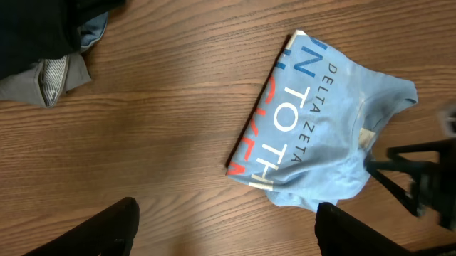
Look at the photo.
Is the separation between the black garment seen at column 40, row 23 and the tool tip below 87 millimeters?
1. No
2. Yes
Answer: 1. No
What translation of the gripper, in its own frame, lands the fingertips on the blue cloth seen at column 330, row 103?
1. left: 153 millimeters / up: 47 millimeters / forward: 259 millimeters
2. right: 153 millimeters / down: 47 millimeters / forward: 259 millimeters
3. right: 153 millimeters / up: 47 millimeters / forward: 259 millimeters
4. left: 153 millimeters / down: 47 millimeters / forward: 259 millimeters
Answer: 2. right: 153 millimeters / down: 47 millimeters / forward: 259 millimeters
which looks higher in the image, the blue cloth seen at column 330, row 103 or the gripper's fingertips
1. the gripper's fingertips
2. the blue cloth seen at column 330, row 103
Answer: 2. the blue cloth seen at column 330, row 103
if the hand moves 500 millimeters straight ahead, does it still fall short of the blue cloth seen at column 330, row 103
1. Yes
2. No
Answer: 2. No
